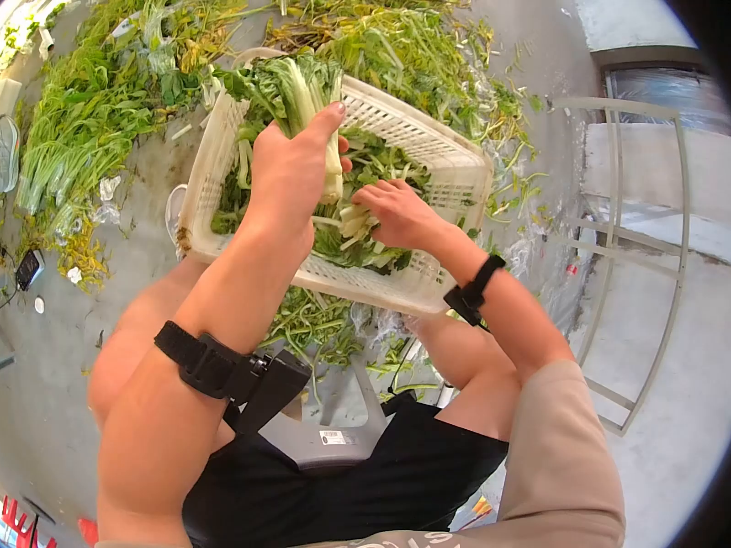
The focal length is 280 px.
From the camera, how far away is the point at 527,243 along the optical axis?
1.043m

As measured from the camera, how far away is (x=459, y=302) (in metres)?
0.411

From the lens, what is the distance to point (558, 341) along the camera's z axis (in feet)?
0.943

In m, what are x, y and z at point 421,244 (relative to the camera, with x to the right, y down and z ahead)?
(0.084, -0.044, 0.412)

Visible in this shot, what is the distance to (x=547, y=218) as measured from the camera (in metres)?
1.103

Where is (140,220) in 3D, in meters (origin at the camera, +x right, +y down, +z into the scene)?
(-0.577, -0.142, 0.544)

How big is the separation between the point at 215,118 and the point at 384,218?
0.994 ft

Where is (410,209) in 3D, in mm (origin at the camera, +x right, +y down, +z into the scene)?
(70, -98, 417)

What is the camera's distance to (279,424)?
0.420 m

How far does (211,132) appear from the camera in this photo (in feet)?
1.088

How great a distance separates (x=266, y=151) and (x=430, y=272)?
1.721ft

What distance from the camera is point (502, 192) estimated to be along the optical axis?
3.152ft

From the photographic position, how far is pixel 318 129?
0.189 metres

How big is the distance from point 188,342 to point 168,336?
0.020 meters

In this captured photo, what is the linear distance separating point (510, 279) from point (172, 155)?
30.45 inches

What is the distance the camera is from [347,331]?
2.744ft

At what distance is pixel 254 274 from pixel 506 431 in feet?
1.308
